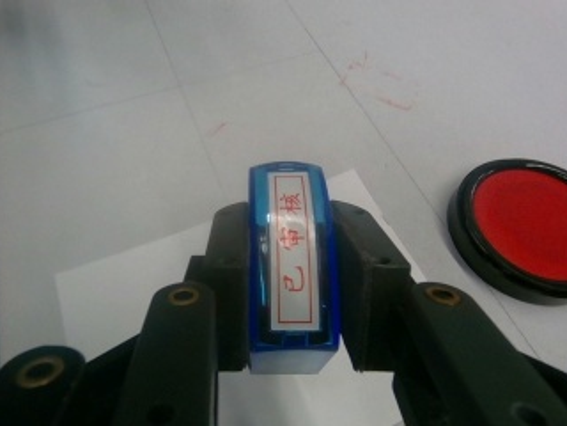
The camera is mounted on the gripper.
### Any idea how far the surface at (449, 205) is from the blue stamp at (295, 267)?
13.7 centimetres

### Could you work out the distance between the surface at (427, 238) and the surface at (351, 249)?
11.5 centimetres

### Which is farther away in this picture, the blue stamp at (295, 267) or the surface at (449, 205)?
The surface at (449, 205)

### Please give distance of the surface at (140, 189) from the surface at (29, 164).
6.2 centimetres

